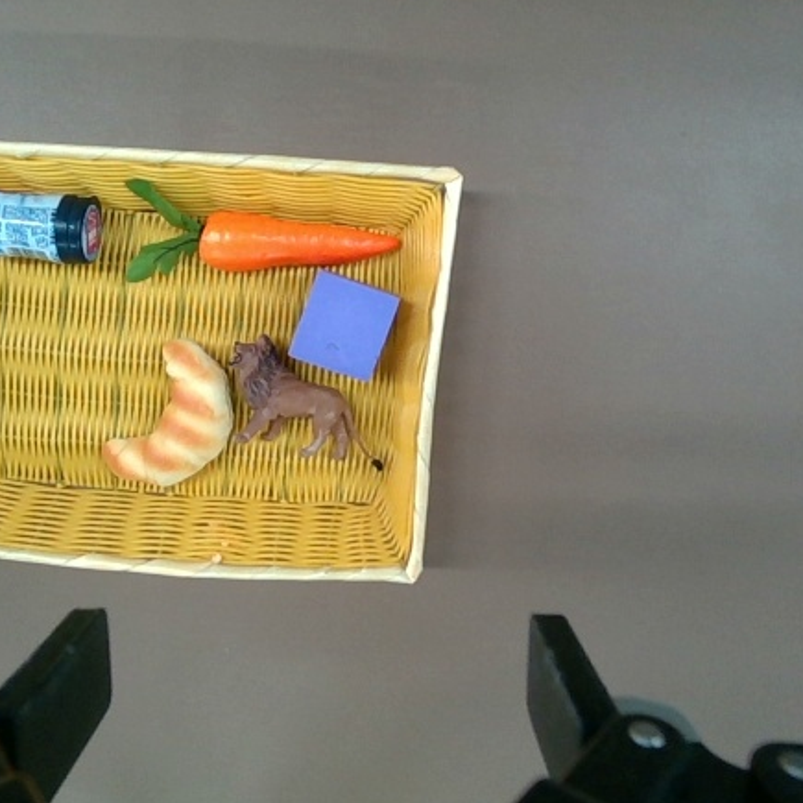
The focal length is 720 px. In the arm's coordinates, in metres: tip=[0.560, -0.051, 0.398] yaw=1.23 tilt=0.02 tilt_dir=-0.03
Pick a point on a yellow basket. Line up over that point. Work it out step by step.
Yellow basket: at (429, 370)
Going straight down, the gripper lands at: (352, 382)
Gap right in the picture ≈ 0.053 m
Gap up in the picture ≈ 0.017 m
Picture right, in the arm's axes = (cos(yaw), sin(yaw)) = (cos(1.23), sin(1.23)) = (0.334, 0.942)
Picture up, in the arm's axes = (-sin(yaw), cos(yaw)) = (-0.942, 0.334)
Move = gap right × picture right + gap up × picture up = 0.053 × (0.334, 0.942) + 0.017 × (-0.942, 0.334) = (0.002, 0.056) m
Goal = tip + move = (0.560, -0.051) + (0.002, 0.056) = (0.562, 0.005) m
Distance to move = √(0.002² + 0.056²) = 0.056 m
Lined up before moving (within 0.02 m)? 0.056 ≥ 0.02, so no
